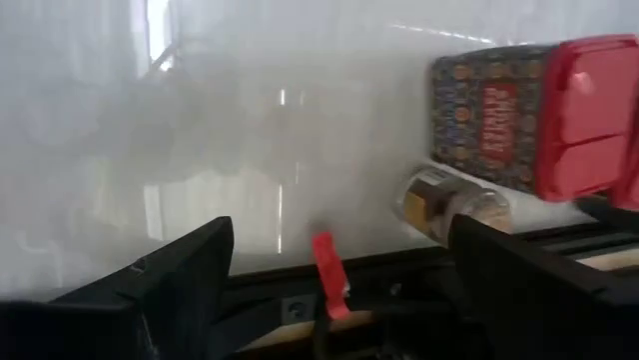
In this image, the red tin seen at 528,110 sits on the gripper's right.
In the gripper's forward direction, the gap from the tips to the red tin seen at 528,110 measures 1.7in.
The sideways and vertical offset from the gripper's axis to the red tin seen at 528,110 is 3.1in to the right and 1.4in up.
